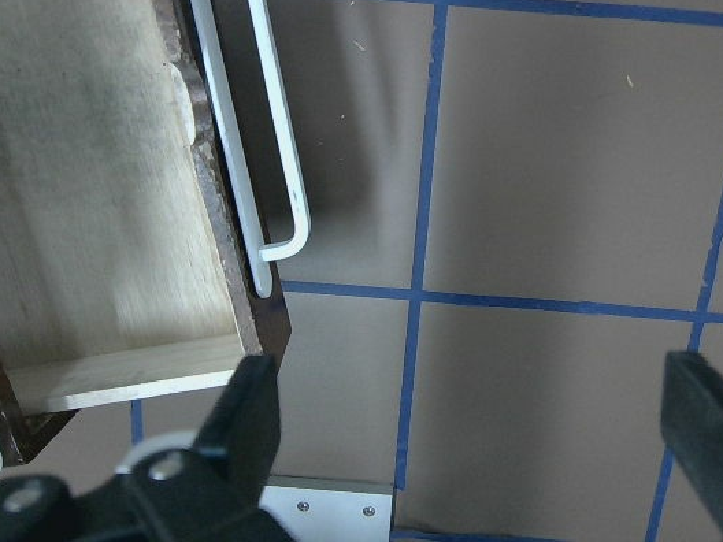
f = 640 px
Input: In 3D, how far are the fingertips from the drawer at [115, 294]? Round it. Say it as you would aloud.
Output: thirty-three centimetres
